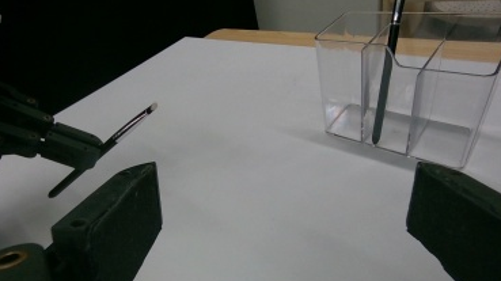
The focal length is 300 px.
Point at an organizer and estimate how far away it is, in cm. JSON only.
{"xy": [447, 61], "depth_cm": 24.2}
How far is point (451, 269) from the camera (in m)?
0.08
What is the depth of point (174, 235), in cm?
25.5
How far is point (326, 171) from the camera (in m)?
0.27
